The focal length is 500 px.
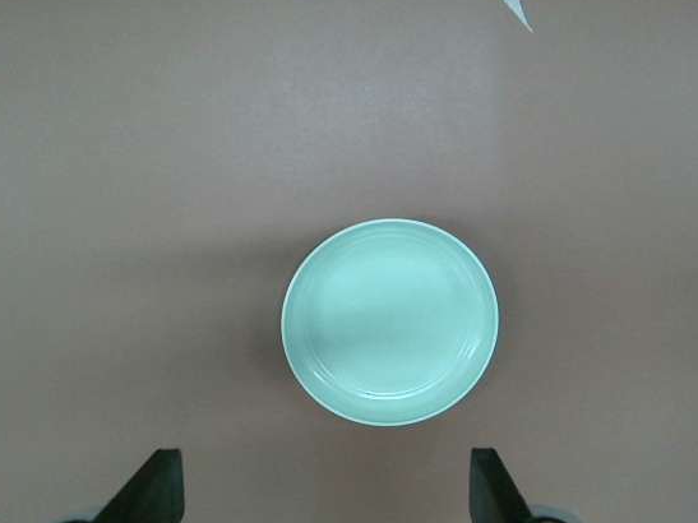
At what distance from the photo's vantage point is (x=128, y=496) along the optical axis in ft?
0.39

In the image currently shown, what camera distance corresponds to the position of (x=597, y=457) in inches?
20.01

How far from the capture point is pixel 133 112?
430 millimetres

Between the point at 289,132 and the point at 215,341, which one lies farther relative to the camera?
the point at 215,341

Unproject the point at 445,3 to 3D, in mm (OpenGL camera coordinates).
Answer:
(82, 219, -421)

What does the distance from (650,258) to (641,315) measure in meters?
0.06

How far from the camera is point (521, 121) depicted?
442 mm

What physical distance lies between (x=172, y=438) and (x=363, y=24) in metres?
0.42

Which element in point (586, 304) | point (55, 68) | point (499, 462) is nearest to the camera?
point (499, 462)

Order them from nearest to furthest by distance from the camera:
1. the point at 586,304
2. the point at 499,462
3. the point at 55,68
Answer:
the point at 499,462, the point at 55,68, the point at 586,304

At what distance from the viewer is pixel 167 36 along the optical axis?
41.9cm

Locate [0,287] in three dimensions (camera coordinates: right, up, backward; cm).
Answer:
(-31.9, -2.4, -45.4)

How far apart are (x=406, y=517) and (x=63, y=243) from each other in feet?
1.42

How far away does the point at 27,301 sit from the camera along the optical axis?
1.502 ft

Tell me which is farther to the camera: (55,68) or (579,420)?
(579,420)

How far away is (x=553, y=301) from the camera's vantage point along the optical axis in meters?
0.47

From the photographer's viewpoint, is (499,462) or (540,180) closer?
(499,462)

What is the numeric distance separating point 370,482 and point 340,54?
415mm

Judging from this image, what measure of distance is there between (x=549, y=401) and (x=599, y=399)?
0.05 metres

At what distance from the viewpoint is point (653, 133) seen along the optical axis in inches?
17.60

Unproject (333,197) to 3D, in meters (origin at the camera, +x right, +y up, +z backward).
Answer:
(-0.014, 0.058, -0.449)

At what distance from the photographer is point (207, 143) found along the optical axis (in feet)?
1.43

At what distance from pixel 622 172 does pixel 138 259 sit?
1.485 ft
